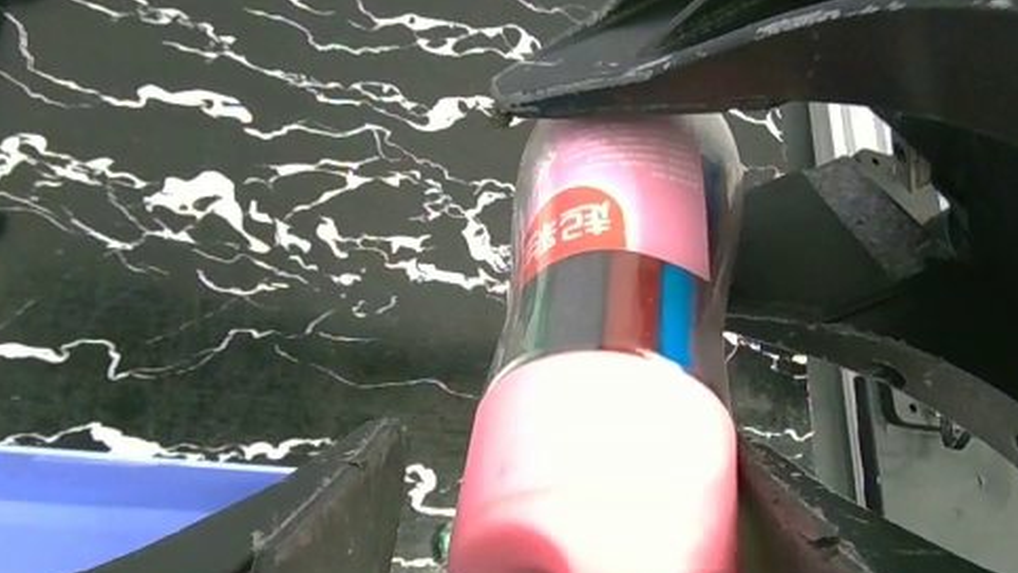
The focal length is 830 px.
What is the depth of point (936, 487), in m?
0.499
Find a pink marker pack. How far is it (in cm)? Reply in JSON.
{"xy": [594, 542], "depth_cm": 10.4}
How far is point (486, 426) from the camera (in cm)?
12.4
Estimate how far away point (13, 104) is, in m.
0.378
